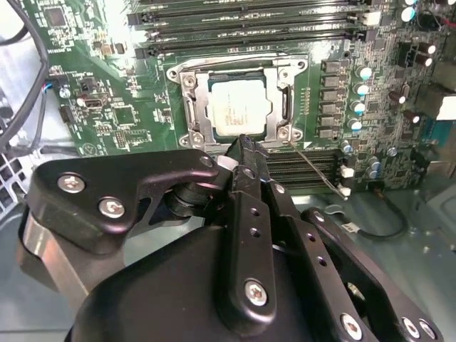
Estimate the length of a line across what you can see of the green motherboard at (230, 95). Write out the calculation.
True size ≈ 27.7 cm
Edge pixels: (58, 95), (418, 95)
Size in pixels = 418 - 58 = 360 px
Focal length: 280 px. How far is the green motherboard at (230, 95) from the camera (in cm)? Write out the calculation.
Distance = focal length * true size / size in pixels = 280 * 27.7 / 360 = 21.5 cm
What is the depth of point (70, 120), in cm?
22.7
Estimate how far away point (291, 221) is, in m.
0.099
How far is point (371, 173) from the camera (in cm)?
24.2
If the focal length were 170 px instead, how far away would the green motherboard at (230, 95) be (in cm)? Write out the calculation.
Distance = focal length * true size / size in pixels = 170 * 27.7 / 360 = 13.1 cm
